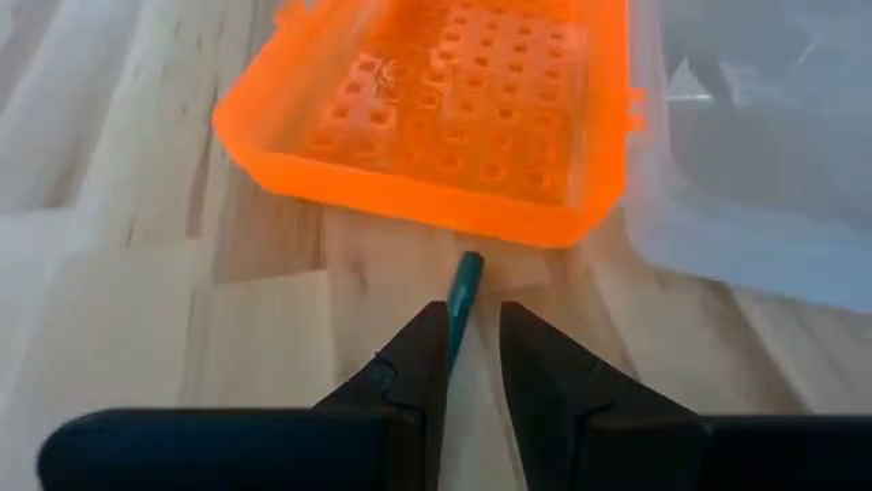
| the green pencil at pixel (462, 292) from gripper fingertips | 0.025 m |
